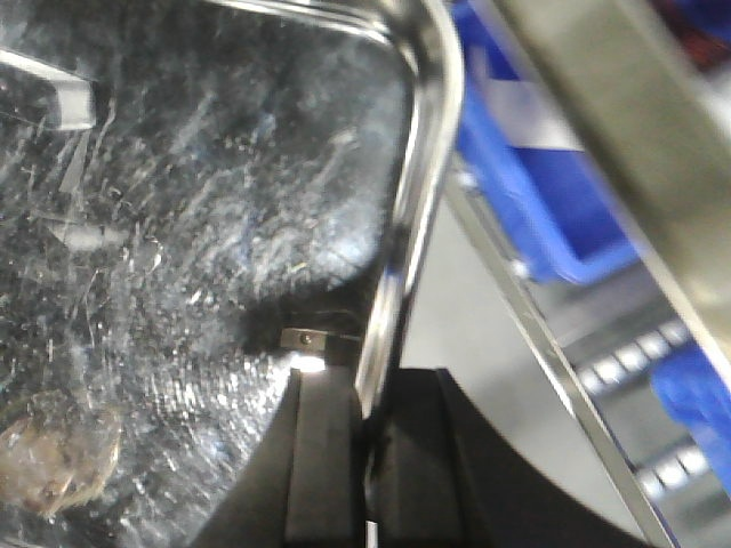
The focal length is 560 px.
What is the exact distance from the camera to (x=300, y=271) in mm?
148

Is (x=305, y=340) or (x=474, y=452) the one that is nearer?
(x=474, y=452)

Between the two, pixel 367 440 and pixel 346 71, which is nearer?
pixel 367 440

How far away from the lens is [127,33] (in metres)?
0.15

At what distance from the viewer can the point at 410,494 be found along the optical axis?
7.5 centimetres

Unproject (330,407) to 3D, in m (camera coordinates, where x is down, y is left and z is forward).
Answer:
(0.026, 0.006, 0.095)

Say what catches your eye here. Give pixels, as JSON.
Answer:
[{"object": "steel rail", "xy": [605, 114]}]

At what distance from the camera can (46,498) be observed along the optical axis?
158 mm

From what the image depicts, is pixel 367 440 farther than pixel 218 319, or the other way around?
pixel 218 319

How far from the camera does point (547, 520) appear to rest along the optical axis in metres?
0.07

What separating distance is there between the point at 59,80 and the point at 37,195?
0.03 meters

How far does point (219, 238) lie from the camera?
0.491 ft

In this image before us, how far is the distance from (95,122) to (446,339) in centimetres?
90.7

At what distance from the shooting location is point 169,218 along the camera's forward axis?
0.495 ft

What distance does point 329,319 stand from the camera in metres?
0.14

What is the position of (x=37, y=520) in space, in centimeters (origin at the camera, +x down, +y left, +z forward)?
(7.5, 9.2, 15.9)
